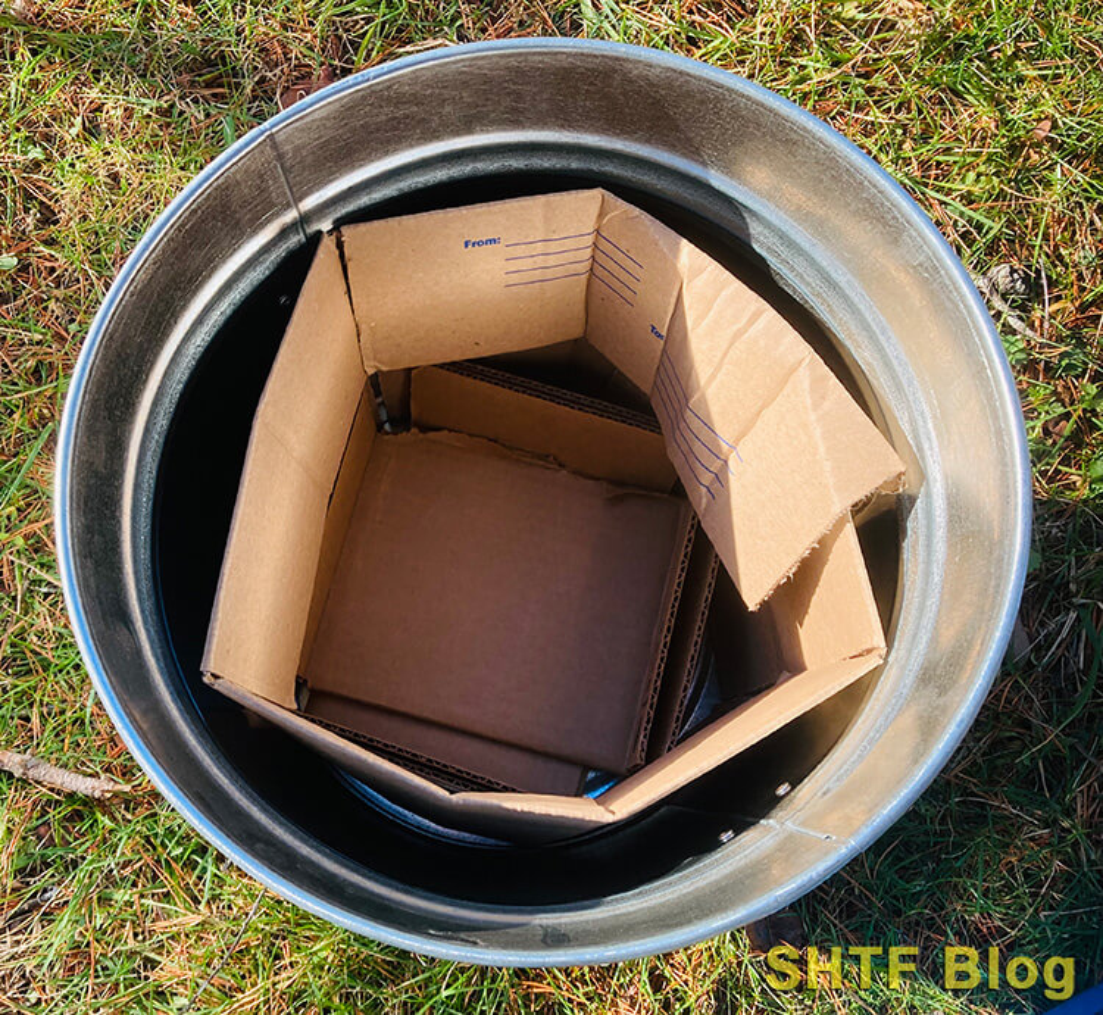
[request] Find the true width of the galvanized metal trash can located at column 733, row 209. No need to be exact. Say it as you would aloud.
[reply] Four hundred sixty-one millimetres
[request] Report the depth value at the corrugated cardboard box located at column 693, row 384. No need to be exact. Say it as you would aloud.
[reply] Seven hundred forty-five millimetres
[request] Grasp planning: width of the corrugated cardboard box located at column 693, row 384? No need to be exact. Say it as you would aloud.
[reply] Three hundred eighteen millimetres
